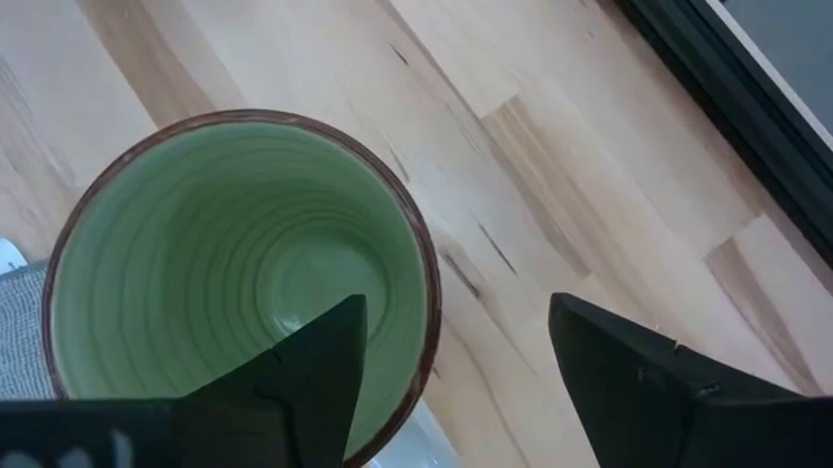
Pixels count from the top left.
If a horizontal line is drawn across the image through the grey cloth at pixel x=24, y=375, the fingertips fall above it.
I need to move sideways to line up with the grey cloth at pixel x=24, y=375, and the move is 18 cm left.
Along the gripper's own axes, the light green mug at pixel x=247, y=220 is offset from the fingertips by 7 cm left, 1 cm up and 4 cm forward.
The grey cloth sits 18 cm from the camera.
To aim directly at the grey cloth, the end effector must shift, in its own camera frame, down.
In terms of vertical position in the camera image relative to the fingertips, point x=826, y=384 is further down.
